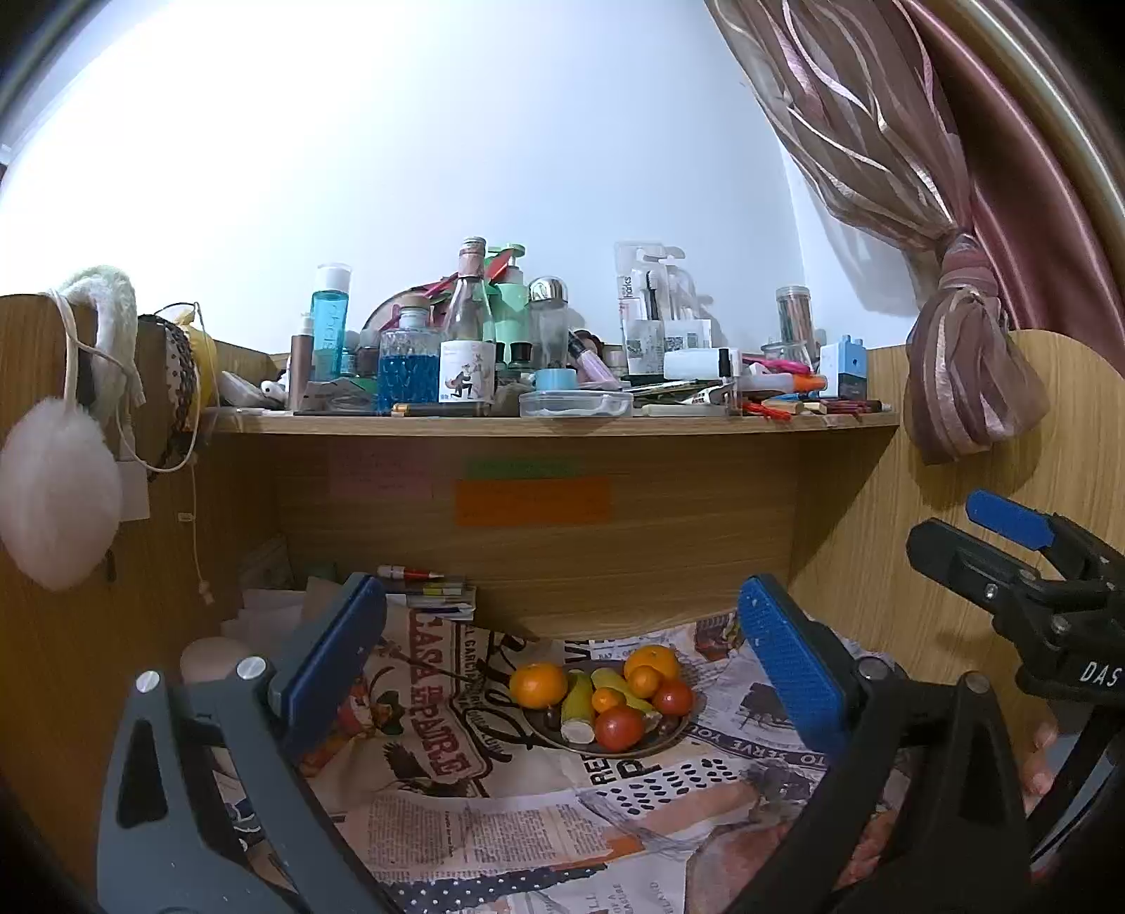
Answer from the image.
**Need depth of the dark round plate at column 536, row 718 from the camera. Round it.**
39 cm.

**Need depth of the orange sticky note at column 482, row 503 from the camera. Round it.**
55 cm.

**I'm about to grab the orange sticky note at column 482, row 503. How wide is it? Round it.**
6 cm.

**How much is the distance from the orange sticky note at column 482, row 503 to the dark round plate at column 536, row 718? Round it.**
28 cm.

